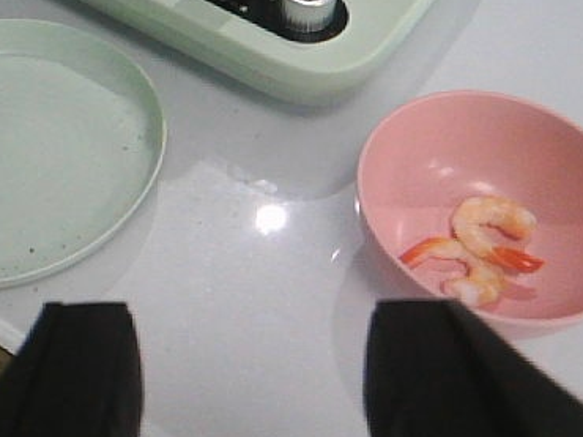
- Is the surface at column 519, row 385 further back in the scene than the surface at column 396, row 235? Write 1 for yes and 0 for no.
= 0
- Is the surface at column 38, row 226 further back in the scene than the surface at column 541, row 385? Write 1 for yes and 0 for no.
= 1
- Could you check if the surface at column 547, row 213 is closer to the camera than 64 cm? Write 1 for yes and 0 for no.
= 1
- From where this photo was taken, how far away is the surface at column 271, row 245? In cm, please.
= 41.9
